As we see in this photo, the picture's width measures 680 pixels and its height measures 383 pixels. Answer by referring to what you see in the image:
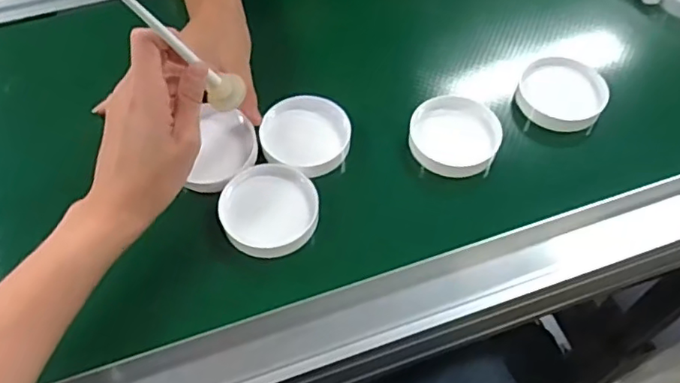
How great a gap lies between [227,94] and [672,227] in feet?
1.216

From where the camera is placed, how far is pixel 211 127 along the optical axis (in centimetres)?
51.6

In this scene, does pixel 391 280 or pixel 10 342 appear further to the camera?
pixel 391 280

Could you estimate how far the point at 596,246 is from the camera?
1.536ft

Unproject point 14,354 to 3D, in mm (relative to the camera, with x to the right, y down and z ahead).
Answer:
(-193, 96, 352)

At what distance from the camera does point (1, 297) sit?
0.364m

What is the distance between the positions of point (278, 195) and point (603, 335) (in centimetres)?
72.1

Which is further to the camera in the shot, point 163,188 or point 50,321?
point 163,188

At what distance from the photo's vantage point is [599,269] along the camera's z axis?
0.457 m

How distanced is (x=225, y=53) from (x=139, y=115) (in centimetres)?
14.5

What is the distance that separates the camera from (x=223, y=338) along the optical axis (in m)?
0.430

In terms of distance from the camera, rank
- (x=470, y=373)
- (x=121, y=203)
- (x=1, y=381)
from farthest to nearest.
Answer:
(x=470, y=373) > (x=121, y=203) > (x=1, y=381)

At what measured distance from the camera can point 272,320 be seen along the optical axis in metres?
0.435

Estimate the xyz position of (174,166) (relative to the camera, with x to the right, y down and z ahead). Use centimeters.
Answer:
(-11.4, -1.7, 41.1)

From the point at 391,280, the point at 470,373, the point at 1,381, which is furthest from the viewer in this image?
the point at 470,373

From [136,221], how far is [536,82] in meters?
0.380

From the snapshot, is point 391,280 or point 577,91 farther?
point 577,91

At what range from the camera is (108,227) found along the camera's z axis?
1.299 ft

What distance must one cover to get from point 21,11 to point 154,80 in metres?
0.315

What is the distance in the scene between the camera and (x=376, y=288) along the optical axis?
44.2 centimetres

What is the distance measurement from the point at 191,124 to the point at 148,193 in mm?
56

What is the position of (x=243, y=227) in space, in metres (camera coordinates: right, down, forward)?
(-0.075, 0.028, 0.463)

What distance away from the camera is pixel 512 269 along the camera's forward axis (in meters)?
0.457
